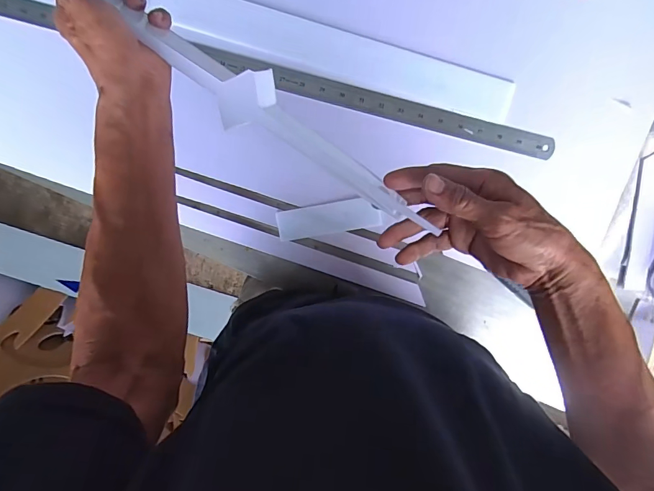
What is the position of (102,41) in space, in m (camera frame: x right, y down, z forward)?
(-0.173, -0.157, 0.308)

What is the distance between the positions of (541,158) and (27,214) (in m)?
1.564

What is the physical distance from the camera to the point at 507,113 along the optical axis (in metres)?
0.493

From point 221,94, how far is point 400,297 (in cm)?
33.3

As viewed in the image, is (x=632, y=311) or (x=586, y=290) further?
(x=632, y=311)

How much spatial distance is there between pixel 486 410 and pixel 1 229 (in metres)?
1.698

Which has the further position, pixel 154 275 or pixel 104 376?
pixel 154 275

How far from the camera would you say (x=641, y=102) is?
481mm

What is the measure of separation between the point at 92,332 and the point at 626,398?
0.398 m

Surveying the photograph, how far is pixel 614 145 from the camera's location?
0.494m

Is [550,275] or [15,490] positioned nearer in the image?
[15,490]

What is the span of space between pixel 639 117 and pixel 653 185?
3.36 inches

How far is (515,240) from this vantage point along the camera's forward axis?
297 millimetres

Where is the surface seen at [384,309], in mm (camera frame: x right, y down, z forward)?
(53, 59, 365)

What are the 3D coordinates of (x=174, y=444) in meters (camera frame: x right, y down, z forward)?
(-0.106, 0.138, 0.277)

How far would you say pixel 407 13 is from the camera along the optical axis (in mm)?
542

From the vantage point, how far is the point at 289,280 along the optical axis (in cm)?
53.8

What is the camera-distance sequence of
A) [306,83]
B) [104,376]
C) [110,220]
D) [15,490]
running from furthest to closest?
1. [306,83]
2. [110,220]
3. [104,376]
4. [15,490]

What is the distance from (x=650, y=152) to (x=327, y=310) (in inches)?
17.64

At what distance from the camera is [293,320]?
338mm

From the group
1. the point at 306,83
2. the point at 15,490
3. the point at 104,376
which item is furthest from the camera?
the point at 306,83

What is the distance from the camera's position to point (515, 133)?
497 mm

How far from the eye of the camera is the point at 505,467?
24.0cm
